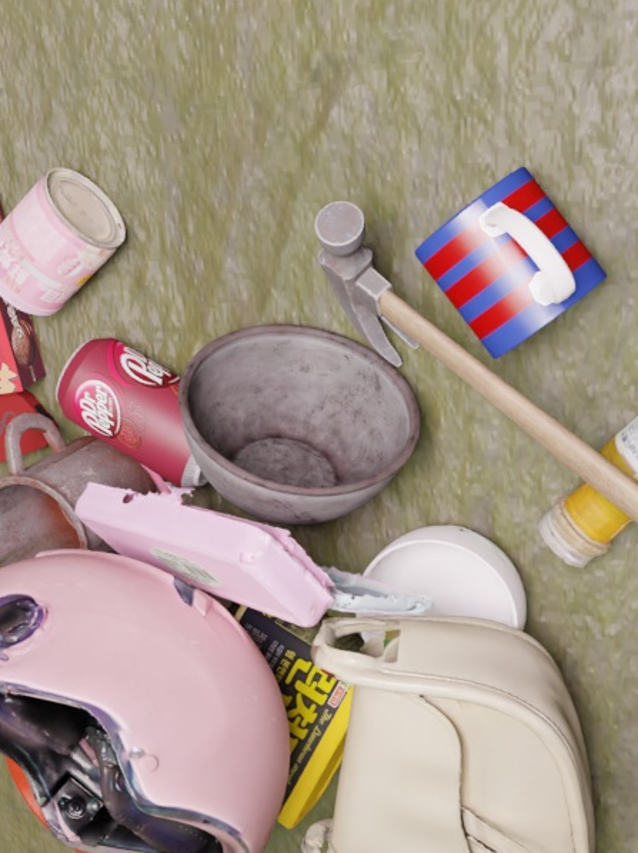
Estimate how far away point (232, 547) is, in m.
0.77
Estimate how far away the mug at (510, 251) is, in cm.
70.9
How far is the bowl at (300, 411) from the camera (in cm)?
80.2
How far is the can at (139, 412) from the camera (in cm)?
87.5
